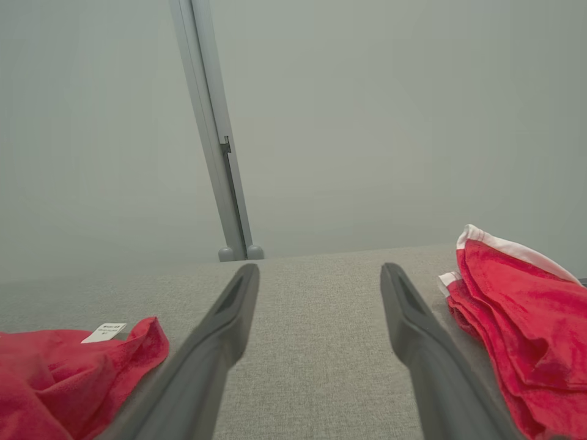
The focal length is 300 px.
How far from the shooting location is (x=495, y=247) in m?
0.260

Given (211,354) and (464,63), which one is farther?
(464,63)

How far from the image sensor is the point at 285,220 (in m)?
0.723

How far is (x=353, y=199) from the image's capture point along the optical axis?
69.3 centimetres

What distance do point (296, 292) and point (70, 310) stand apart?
254 millimetres

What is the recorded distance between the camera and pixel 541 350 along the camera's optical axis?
0.559 ft

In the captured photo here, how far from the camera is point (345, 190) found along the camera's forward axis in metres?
0.686

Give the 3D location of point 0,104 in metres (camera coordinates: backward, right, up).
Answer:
(-0.649, -0.602, 0.238)

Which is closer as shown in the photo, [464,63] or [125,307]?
[125,307]

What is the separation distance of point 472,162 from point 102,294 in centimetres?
71.4

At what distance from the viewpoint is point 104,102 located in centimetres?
64.3

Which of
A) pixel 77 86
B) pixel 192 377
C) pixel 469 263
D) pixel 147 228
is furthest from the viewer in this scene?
pixel 147 228

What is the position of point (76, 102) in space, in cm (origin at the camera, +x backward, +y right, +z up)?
(-64.4, -43.7, 23.5)

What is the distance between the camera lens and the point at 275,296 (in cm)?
32.3

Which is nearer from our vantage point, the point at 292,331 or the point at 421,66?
the point at 292,331

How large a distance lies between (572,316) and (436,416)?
0.753 feet

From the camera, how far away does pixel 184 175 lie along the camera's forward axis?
694 millimetres

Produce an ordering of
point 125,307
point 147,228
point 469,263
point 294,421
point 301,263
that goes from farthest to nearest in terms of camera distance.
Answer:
point 147,228 > point 301,263 > point 125,307 > point 469,263 > point 294,421

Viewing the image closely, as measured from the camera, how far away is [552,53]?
55.5 cm

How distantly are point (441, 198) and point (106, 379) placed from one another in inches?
27.10

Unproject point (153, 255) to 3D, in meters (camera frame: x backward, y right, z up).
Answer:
(-0.771, -0.349, -0.091)

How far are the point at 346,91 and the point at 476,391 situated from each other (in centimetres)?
62.7

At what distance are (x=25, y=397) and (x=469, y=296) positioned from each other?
0.284m
